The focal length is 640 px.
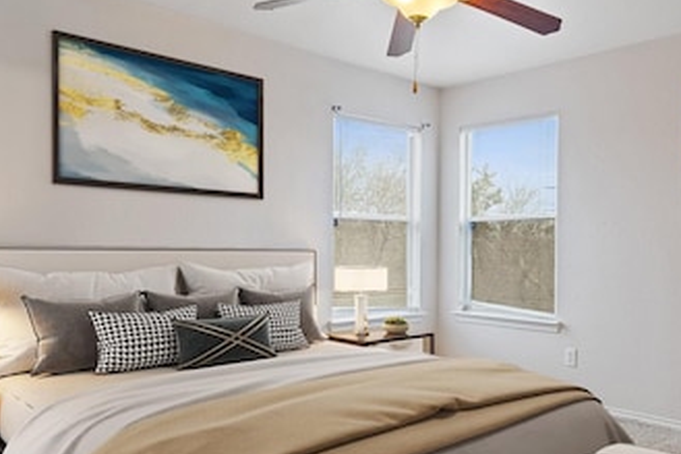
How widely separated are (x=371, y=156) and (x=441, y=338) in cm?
170

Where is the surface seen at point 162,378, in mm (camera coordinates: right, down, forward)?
(-721, 627, 2726)

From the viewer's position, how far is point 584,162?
4.60 m

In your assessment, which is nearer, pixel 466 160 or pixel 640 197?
pixel 640 197

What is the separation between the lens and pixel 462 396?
2280mm

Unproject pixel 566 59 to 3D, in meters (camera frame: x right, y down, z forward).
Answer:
(1.68, -1.24, 4.67)

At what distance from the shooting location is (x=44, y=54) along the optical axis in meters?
3.66

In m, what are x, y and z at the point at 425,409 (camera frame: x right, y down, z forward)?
(0.29, 0.62, 2.13)

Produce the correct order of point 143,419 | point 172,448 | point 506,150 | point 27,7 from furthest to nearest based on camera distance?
point 506,150
point 27,7
point 143,419
point 172,448

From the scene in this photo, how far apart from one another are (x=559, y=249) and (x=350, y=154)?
1.77 meters

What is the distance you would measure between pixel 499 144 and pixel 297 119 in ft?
5.64

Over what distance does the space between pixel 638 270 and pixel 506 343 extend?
1.25 m

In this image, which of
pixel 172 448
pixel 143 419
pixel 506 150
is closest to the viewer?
pixel 172 448

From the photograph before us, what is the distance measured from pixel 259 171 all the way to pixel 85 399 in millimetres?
2308

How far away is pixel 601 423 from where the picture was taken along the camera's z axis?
8.16 ft

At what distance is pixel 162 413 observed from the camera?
217cm

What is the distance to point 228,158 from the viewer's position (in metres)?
4.32

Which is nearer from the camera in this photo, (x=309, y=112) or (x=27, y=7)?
(x=27, y=7)

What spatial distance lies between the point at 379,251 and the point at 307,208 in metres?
0.85

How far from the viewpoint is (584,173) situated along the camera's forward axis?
4.60m

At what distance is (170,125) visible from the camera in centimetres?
408

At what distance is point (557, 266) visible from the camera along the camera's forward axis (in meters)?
4.74

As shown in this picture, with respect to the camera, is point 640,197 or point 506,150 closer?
point 640,197
